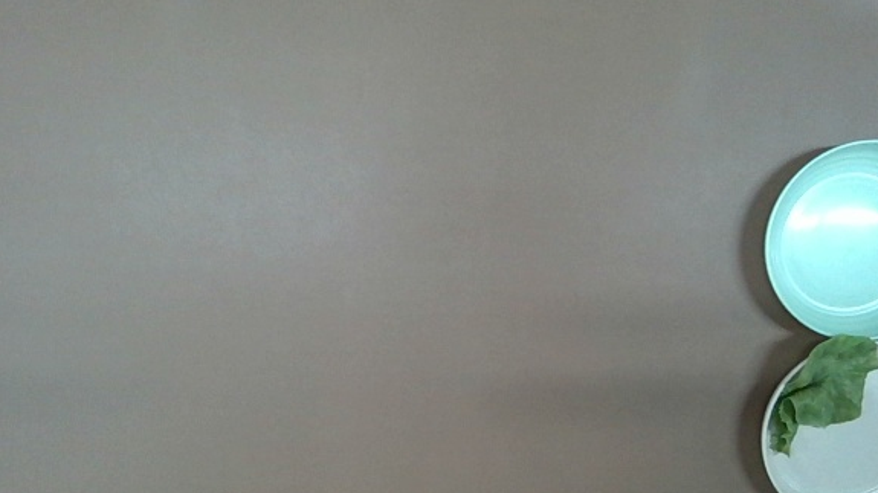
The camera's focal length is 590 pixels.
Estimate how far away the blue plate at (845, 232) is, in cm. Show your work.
Actual size ≈ 18.5 cm
Opposite edges: (845, 145), (845, 331)
Apparent size = 331 − 145 = 186 px
Depth = focal length × actual size ÷ apparent size = 590 × 18.5 ÷ 186 = 58.7 cm
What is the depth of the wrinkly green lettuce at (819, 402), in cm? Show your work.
Actual size ≈ 14.2 cm
Opposite edges: (782, 452), (868, 339)
Apparent size = √((868 − 782)² + (452 − 339)²) = 142 px
Depth = focal length × actual size ÷ apparent size = 590 × 14.2 ÷ 142 = 59.0 cm
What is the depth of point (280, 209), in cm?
60.7
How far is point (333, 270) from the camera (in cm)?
61.3
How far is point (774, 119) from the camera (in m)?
0.591
